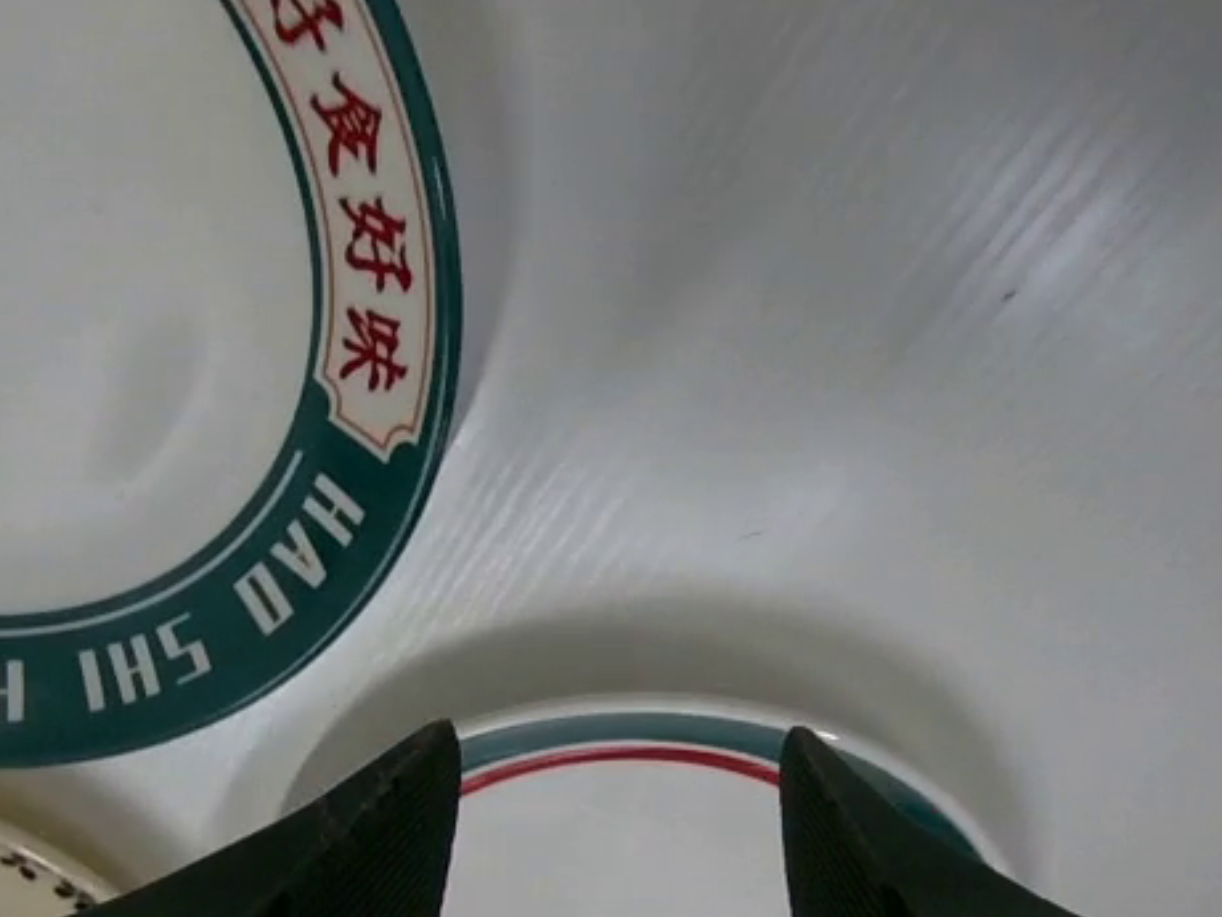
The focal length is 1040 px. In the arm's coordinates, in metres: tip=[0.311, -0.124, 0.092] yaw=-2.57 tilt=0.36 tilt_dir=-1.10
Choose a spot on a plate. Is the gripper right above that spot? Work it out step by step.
Plate: pixel (123, 351)
Going straight down, the gripper lands at: (617, 536)
Gap right in the picture ≈ -0.087 m
Gap up in the picture ≈ 0.040 m
Picture right, in the arm's axes = (cos(yaw), sin(yaw)) = (cos(-2.57), sin(-2.57)) = (-0.841, -0.541)
Picture up, in the arm's axes = (-sin(yaw), cos(yaw)) = (0.541, -0.841)
Move = gap right × picture right + gap up × picture up = -0.087 × (-0.841, -0.541) + 0.040 × (0.541, -0.841) = (0.095, 0.013) m
New position = tip + move = (0.311, -0.124) + (0.095, 0.013) = (0.406, -0.111) m
Length of the move = √(0.095² + 0.013²) = 0.096 m
Lined up (within 0.02 m)? 0.096 ≥ 0.02, so no
